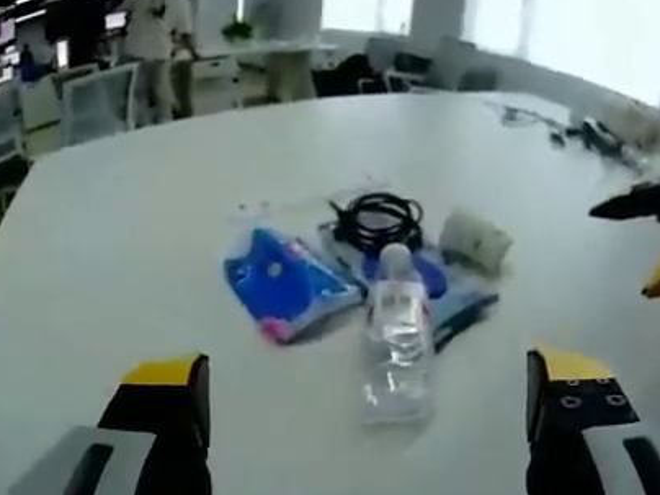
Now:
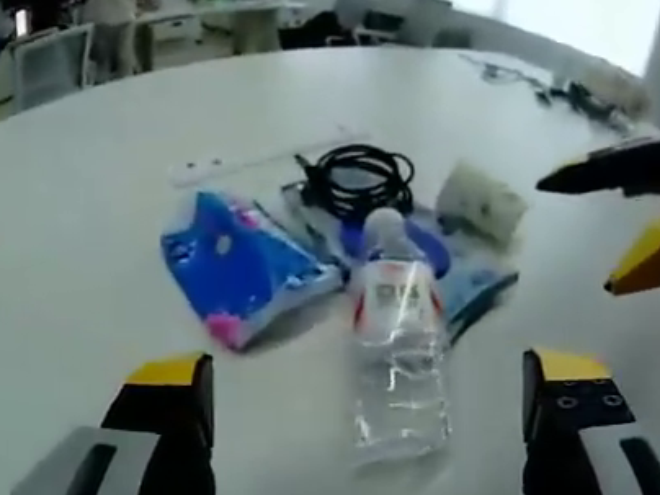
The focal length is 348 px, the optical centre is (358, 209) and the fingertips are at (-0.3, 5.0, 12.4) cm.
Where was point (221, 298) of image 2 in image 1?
[272, 306]
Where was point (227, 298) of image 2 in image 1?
[277, 307]
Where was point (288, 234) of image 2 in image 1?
[323, 262]
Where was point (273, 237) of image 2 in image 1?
[312, 265]
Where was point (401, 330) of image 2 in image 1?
[399, 330]
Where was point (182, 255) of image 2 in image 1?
[240, 276]
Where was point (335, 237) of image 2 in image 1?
[358, 265]
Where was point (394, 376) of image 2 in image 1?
[392, 363]
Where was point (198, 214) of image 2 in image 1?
[254, 246]
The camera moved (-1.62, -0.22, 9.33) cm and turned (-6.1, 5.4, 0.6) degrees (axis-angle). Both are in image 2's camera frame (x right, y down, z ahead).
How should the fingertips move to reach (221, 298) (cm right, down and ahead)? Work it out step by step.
Same point in image 1: (272, 306)
Lens distortion: small
With the camera's turn undone = (272, 306) rotated by (6.1, -5.4, -0.6) degrees = (240, 270)
Shift in y = 270 - 298 = -28 px
Pixels from centre = 270 - 209 = 61 px
Depth = (focal length * move down - pixels from centre * move ahead) / shift = (348 * (-0.22) - 61 * 9.33) / (-28) = (-76.56 - 569.13) / (-28) = -645.69 / (-28) = 23.1 cm
Right of the camera ≈ -9.9 cm
Down from the camera ≈ 6.4 cm
From the fingertips = (right, down, depth) - fingertips = (-9.9, 6.4, 23.1) - (-0.3, 5.0, 12.4) = (-9.6, 1.4, 10.7) cm
Between the fingers? no
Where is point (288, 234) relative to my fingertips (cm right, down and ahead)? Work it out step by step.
Same point in image 1: (323, 262)
Lens distortion: small
With the camera's turn undone = (323, 262) rotated by (6.1, -5.4, -0.6) degrees = (290, 226)
Shift in y = 226 - 234 = -8 px, too small to triangulate
Estimated depth ≈ 29.9 cm
Right of the camera = (x - centre x) * depth / focal length = (288 - 358) * 29.9 / 348 = -6.0 cm
Down from the camera = (y - centre y) * depth / focal length = (234 - 209) * 29.9 / 348 = 2.1 cm
From the fingertips = (right, down, depth) - fingertips = (-6.0, 2.1, 29.9) - (-0.3, 5.0, 12.4) = (-5.7, -2.9, 17.5) cm
Between the fingers? no
